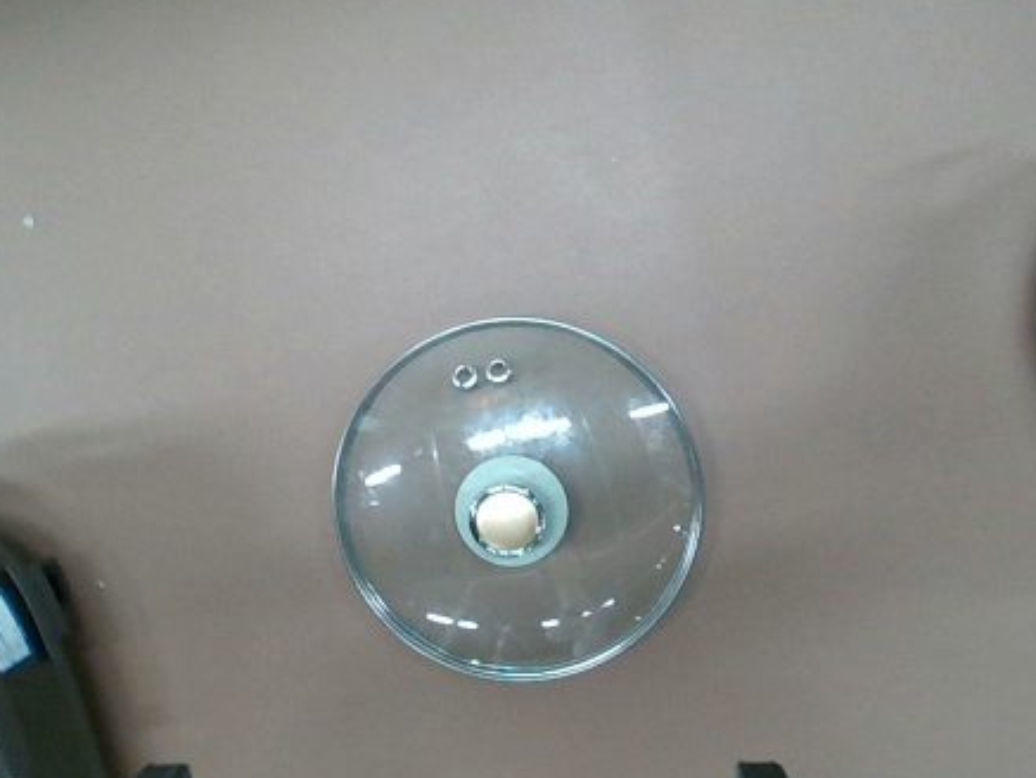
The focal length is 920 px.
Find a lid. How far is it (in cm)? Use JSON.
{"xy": [520, 473], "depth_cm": 56.5}
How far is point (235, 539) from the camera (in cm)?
61.0
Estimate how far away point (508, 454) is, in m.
0.587
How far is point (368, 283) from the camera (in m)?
0.581
